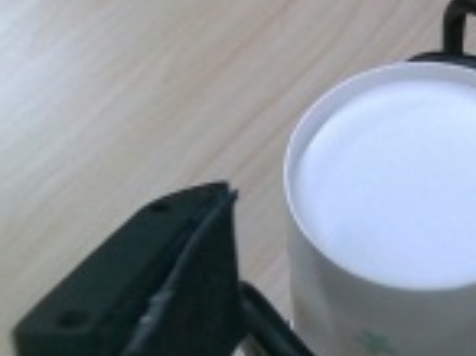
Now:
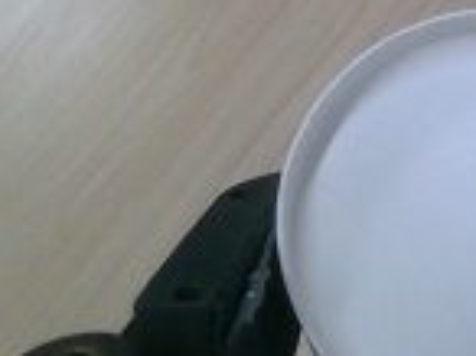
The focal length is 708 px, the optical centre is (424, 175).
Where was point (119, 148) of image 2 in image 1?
[80, 152]
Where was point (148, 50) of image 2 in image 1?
[120, 66]
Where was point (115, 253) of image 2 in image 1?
[65, 251]
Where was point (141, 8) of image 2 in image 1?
[117, 28]
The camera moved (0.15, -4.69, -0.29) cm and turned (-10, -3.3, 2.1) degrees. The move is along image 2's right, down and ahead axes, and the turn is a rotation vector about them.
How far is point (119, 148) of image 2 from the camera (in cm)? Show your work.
In image 1: (80, 152)
Lens distortion: small
Without the rotation = (80, 152) rotated by (10, 3.3, -2.1) degrees = (120, 41)
Parallax in y = 41 - 148 = -107 px
Pixels from centre = 41 - 175 = -134 px
Depth = (focal length · move down - pixels from centre · move ahead) / parallax = (708 · (-4.69) - (-134) · (-0.29)) / (-107) = (-3320.52 - 38.86) / (-107) = -3359.38 / (-107) = 31.4 cm
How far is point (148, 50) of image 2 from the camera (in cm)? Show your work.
In image 1: (120, 66)
Lens distortion: small
Without the rotation = (120, 66) rotated by (10, 3.3, -2.1) degrees = (150, -50)
Parallax in y = -50 - 50 = -100 px
Pixels from centre = -50 - 175 = -225 px
Depth = (focal length · move down - pixels from centre · move ahead) / parallax = (708 · (-4.69) - (-225) · (-0.29)) / (-100) = (-3320.52 - 65.25) / (-100) = -3385.77 / (-100) = 33.9 cm
